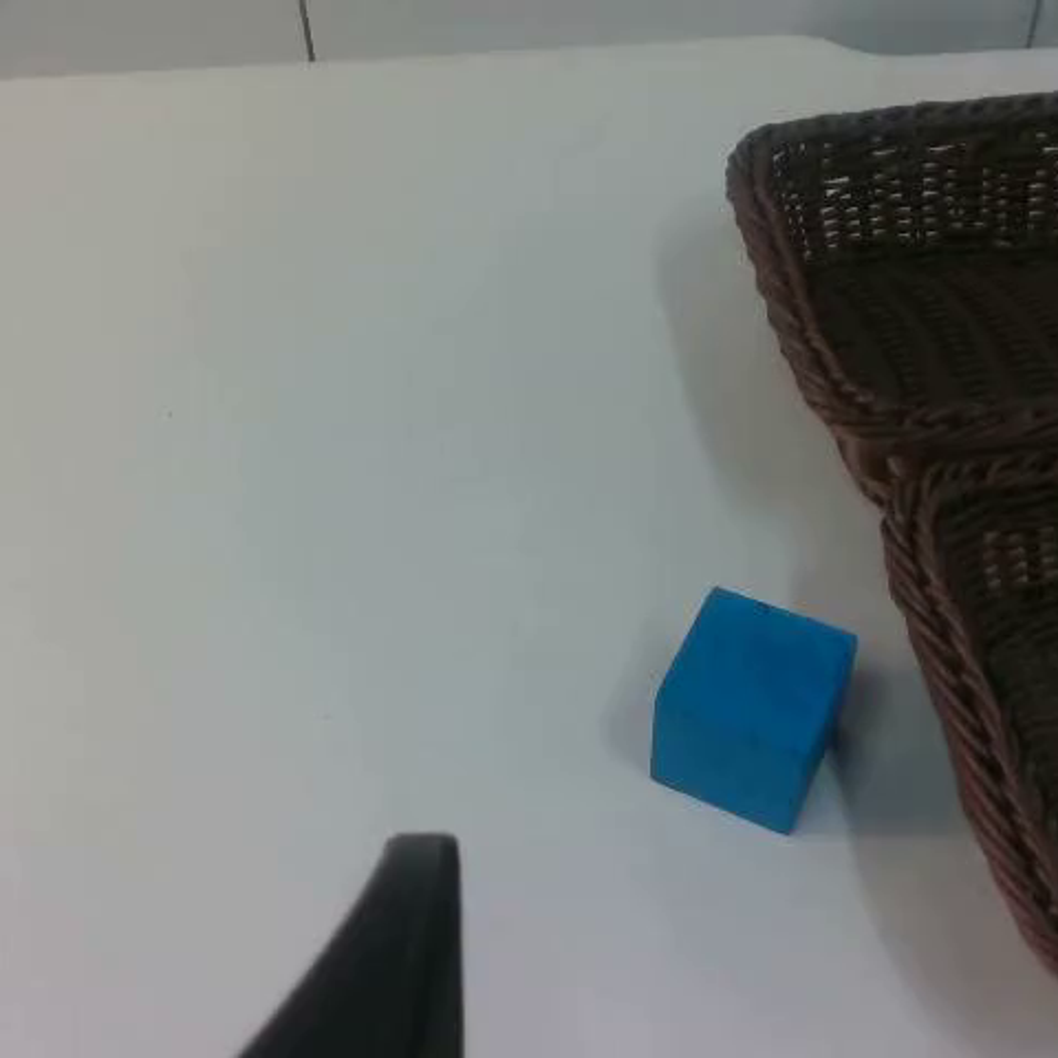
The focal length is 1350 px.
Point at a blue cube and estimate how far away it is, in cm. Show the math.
Position in the image: (750, 706)
Edge pixels: (708, 802), (788, 611)
Apparent size = sqrt((788 - 708)^2 + (802 - 611)^2) = 207 px
Actual size: about 6.7 cm
Distance = focal length * actual size / apparent size = 1350 * 6.7 / 207 = 43.7 cm
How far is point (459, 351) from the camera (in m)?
0.591
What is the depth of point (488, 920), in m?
0.420
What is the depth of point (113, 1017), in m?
0.406
